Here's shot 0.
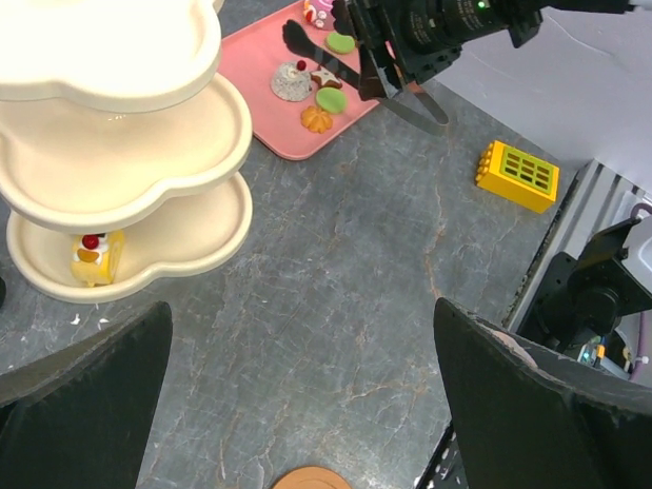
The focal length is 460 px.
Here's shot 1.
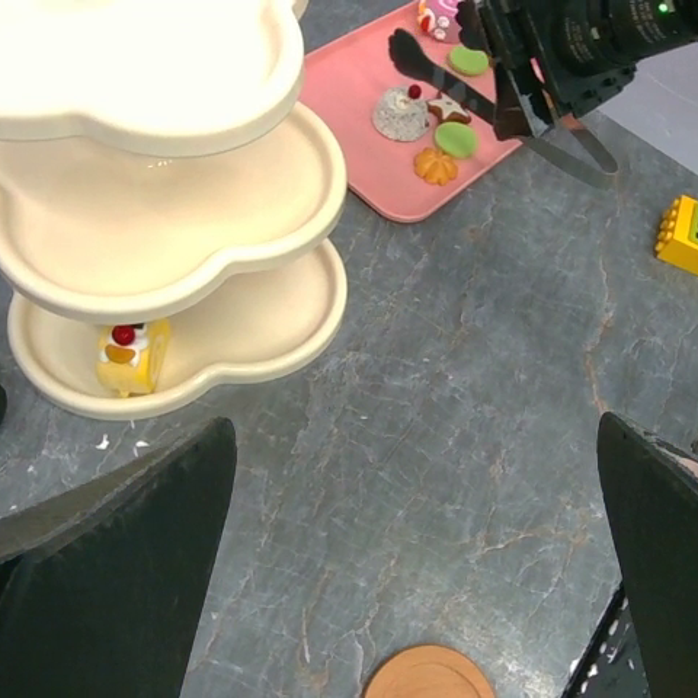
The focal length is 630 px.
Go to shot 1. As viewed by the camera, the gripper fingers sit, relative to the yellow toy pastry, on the right.
